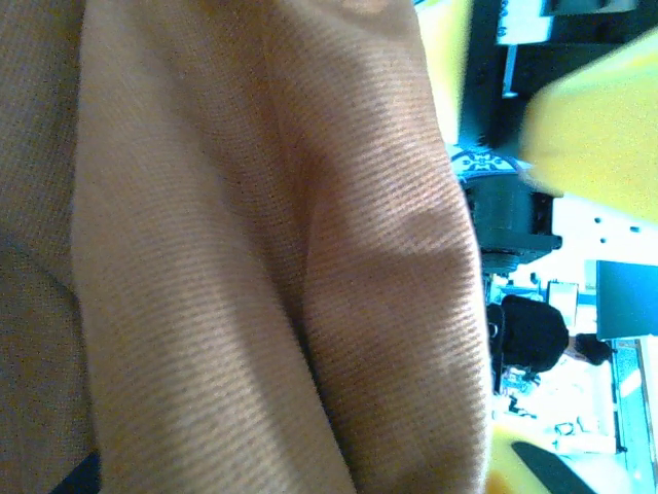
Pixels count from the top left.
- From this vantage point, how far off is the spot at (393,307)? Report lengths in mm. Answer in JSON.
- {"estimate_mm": 68}
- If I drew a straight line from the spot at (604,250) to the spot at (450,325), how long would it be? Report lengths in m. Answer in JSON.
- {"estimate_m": 0.368}
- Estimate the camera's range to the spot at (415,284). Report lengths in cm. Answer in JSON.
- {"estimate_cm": 6.9}
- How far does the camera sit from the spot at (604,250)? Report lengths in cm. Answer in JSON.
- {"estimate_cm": 35.4}
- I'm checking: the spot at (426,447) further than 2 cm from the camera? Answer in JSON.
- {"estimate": true}
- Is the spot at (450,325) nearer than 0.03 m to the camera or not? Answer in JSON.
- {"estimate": false}
